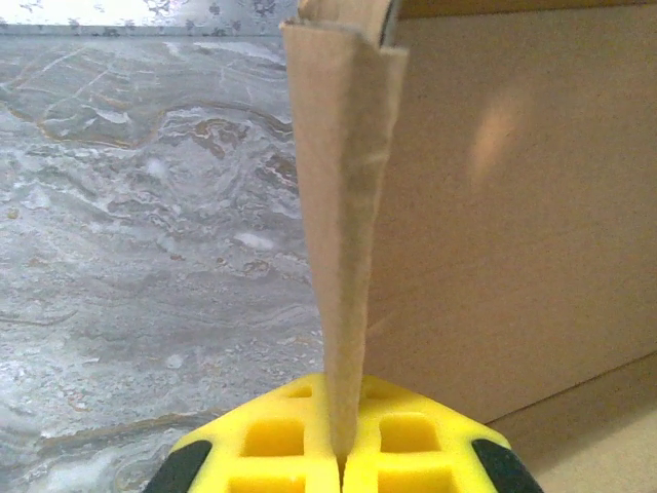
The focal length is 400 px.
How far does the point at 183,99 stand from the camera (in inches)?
15.66

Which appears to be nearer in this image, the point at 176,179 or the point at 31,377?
the point at 31,377

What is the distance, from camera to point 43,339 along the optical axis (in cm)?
27.3

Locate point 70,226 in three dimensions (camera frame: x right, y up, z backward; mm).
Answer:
(-207, 16, -313)

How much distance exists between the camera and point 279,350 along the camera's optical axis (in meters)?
0.31

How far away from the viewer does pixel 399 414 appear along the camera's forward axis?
0.232ft

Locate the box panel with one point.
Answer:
(513, 205)

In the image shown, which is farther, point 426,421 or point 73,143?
point 73,143

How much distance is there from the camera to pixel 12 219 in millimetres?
305

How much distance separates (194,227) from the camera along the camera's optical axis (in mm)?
337

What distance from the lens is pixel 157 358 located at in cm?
28.4

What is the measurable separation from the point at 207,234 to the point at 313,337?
123 mm

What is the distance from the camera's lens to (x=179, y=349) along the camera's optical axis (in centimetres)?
29.1

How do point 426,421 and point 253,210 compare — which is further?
point 253,210

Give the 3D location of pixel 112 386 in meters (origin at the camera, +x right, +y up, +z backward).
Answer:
(-0.150, -0.094, -0.270)

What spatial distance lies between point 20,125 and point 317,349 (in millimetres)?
318

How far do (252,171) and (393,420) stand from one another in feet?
1.10
